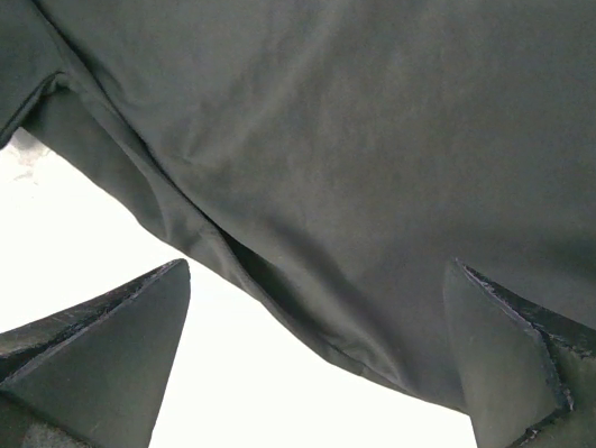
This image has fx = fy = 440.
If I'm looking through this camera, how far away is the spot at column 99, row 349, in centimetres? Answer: About 9.6 centimetres.
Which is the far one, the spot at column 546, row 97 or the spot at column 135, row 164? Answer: I think the spot at column 135, row 164.
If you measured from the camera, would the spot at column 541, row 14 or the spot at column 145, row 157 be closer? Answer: The closer one is the spot at column 541, row 14.
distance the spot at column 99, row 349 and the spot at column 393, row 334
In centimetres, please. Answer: I'd say 16.7 centimetres.
